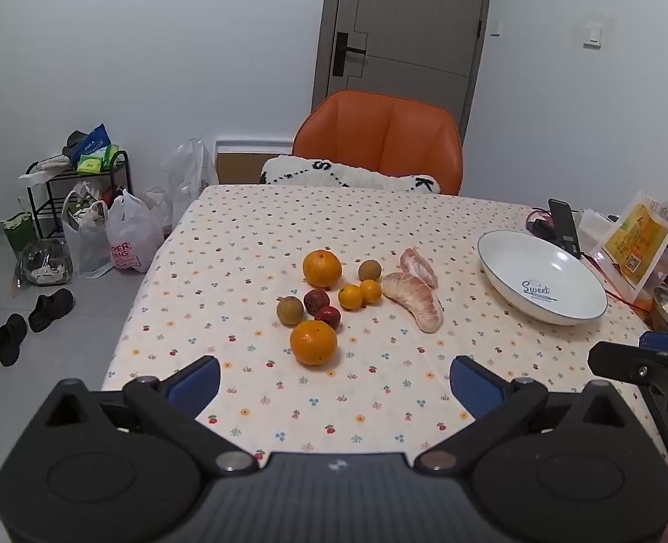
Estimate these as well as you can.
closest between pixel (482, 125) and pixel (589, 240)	Pixel (589, 240).
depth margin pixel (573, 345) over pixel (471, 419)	8 cm.
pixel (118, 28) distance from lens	119 cm.
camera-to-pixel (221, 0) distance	124 cm.
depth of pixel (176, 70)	141 cm.
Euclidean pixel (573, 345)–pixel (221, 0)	186 cm.
